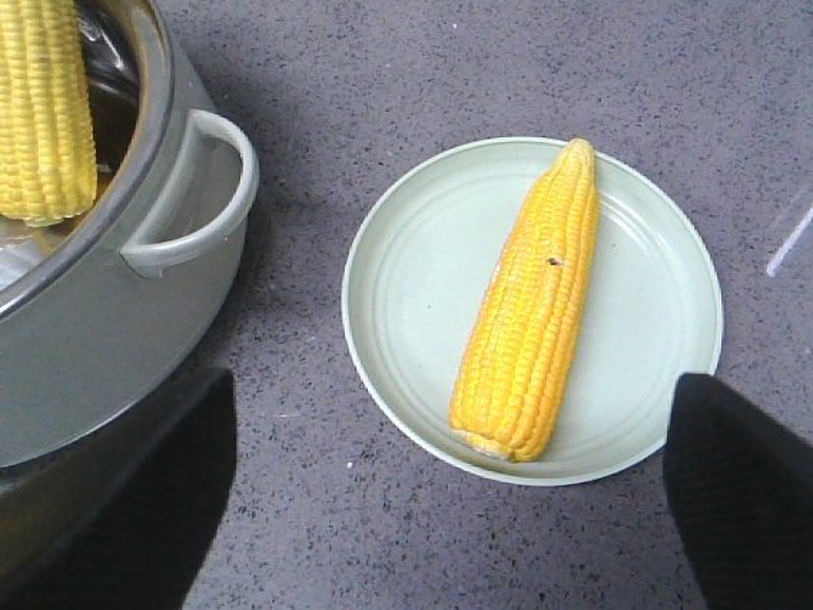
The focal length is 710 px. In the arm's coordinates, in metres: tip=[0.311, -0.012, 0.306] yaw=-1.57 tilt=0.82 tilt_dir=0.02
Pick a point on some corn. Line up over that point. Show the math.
Corn: at (520, 352)
Where the gripper would land: (455, 533)
Offset right in the image ≈ 0.028 m
Offset up in the image ≈ 0.074 m
Image right, in the arm's axes = (cos(yaw), sin(yaw)) = (cos(-1.57), sin(-1.57)) = (0.001, -1.000)
Image up, in the arm's axes = (-sin(yaw), cos(yaw)) = (1.000, 0.001)
Move = offset right × image right + offset up × image up = 0.028 × (0.001, -1.000) + 0.074 × (1.000, 0.001) = (0.074, -0.028) m
Goal = tip + move = (0.311, -0.012) + (0.074, -0.028) = (0.385, -0.040) m
Distance to move = √(0.074² + (-0.028)²) = 0.079 m
Lined up before moving (within 0.02 m)? 0.079 ≥ 0.02, so no
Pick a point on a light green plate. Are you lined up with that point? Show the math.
Light green plate: at (424, 252)
Where the gripper would land: (455, 533)
Offset right in the image ≈ -0.020 m
Offset up in the image ≈ 0.144 m
Image right, in the arm's axes = (cos(yaw), sin(yaw)) = (cos(-1.57), sin(-1.57)) = (0.001, -1.000)
Image up, in the arm's axes = (-sin(yaw), cos(yaw)) = (1.000, 0.001)
Move = offset right × image right + offset up × image up = -0.020 × (0.001, -1.000) + 0.144 × (1.000, 0.001) = (0.144, 0.020) m
Goal = tip + move = (0.311, -0.012) + (0.144, 0.020) = (0.455, 0.008) m
Distance to move = √(0.144² + 0.020²) = 0.145 m
Lined up (within 0.02 m)? 0.145 ≥ 0.02, so no
